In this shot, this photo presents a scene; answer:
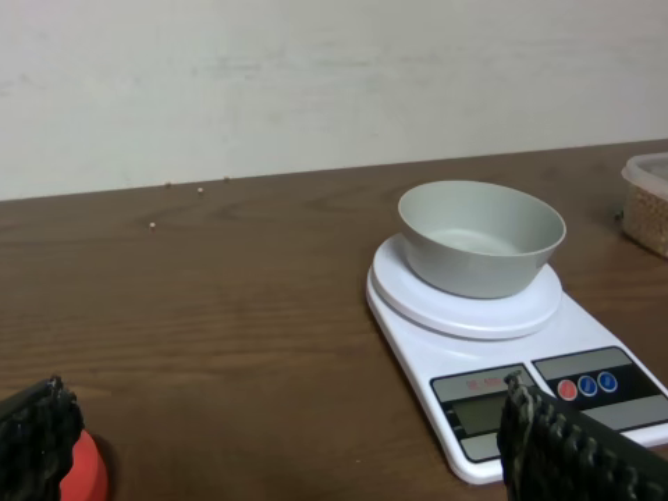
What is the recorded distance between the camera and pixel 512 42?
627mm

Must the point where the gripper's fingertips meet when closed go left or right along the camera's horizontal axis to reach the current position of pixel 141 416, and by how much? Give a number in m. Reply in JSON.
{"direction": "left", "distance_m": 0.114}

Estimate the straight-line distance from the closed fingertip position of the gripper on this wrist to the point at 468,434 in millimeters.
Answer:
202

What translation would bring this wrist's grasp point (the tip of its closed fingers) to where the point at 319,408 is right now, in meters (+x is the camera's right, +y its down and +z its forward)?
(0.000, 0.069, 0.199)

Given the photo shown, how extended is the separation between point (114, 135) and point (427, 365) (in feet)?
1.496

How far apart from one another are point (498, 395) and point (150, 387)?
226 millimetres

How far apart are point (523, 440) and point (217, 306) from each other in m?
0.313

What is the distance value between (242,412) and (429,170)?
1.509 ft

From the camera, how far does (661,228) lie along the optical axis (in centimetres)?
45.5

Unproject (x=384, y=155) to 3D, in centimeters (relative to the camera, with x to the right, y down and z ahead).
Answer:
(7.1, -13.5, 65.3)

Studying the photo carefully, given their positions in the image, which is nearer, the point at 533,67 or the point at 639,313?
the point at 639,313

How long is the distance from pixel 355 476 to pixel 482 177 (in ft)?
1.542

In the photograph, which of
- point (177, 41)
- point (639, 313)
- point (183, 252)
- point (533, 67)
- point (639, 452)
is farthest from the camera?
point (533, 67)

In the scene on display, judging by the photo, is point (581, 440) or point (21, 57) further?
point (21, 57)

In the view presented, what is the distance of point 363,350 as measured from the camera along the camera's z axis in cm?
34.0

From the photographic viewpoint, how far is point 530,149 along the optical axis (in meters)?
0.724

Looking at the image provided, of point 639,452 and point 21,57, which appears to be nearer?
point 639,452

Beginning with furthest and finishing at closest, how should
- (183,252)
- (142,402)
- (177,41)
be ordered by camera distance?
(177,41) → (183,252) → (142,402)

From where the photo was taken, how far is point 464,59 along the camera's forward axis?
2.026ft

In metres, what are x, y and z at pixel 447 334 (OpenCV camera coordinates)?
(0.077, 0.058, 0.320)

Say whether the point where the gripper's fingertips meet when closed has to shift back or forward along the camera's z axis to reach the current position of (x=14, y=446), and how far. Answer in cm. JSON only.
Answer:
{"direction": "back", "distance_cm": 2.2}

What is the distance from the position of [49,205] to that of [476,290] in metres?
0.498

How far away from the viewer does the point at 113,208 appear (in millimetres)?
521

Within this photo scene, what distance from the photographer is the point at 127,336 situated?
34.0cm

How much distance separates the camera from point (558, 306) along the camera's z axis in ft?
1.114

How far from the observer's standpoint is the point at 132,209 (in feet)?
1.703

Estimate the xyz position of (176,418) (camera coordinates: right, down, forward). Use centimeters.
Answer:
(-10.1, 10.7, 28.0)
